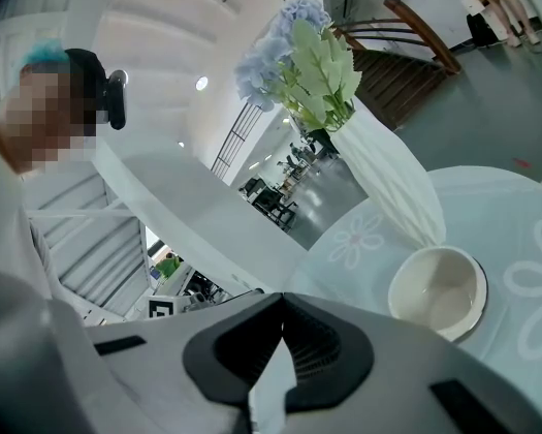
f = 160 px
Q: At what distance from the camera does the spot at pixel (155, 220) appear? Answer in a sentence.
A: The estimated depth of the spot at pixel (155, 220) from the camera is 45.8 cm.
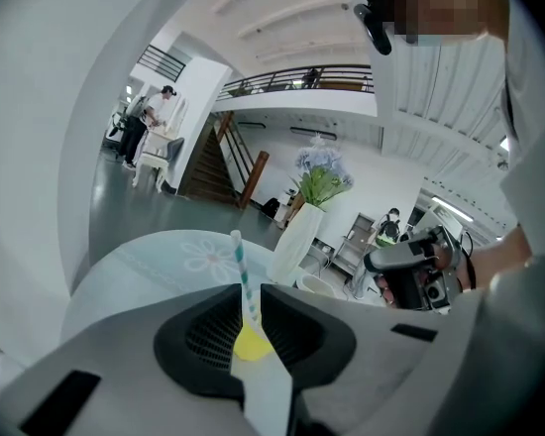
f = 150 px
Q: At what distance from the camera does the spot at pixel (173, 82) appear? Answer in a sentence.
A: The estimated depth of the spot at pixel (173, 82) from the camera is 287.5 cm.
